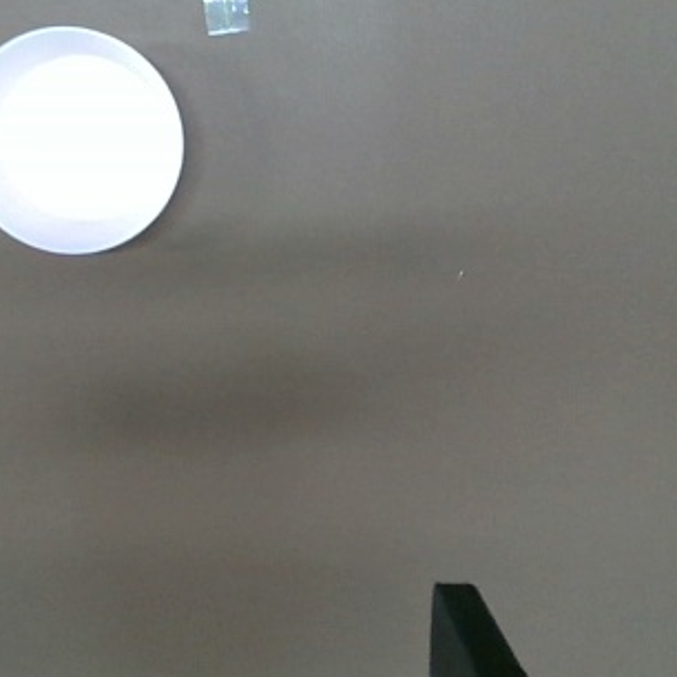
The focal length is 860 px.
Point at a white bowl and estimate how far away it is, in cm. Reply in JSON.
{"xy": [69, 142], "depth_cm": 48.9}
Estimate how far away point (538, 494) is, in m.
0.543
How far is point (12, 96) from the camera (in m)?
0.481
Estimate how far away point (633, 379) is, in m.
0.528
